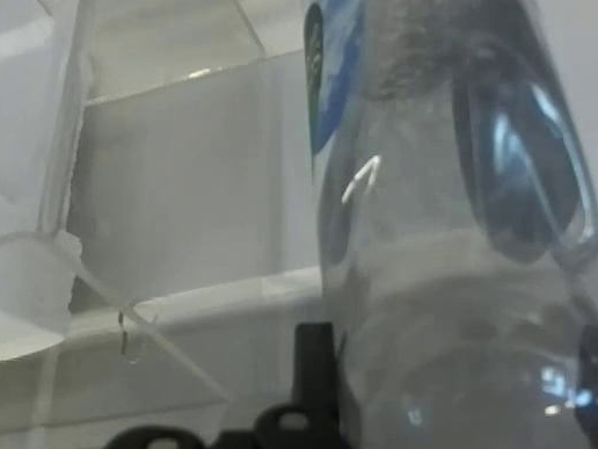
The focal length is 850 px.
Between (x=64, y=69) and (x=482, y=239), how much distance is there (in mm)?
105

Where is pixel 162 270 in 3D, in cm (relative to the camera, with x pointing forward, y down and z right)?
(30.4, 1.7, -4.9)

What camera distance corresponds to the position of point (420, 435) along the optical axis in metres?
0.134

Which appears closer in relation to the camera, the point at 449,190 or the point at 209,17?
the point at 449,190

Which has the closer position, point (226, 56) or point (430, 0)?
point (430, 0)

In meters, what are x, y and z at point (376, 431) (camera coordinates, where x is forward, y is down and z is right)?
(0.136, 0.033, 0.012)

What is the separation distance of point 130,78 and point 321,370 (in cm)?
23.2

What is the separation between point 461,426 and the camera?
0.440ft

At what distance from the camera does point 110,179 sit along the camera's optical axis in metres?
0.337

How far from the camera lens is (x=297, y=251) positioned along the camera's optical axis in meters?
0.289

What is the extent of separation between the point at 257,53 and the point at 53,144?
0.541 ft

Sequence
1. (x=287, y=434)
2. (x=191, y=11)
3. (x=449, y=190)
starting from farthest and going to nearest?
(x=191, y=11), (x=449, y=190), (x=287, y=434)

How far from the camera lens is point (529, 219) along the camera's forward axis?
0.145m

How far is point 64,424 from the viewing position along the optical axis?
0.299m

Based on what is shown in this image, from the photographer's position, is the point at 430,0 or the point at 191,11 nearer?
the point at 430,0

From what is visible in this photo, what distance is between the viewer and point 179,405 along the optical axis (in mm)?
285

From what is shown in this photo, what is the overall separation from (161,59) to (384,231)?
0.696ft

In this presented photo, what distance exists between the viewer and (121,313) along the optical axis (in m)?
0.301

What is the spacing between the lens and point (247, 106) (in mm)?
330

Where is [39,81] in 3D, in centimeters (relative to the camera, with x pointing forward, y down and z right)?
(30.3, -5.0, -9.1)

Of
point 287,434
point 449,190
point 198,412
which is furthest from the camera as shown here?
point 198,412
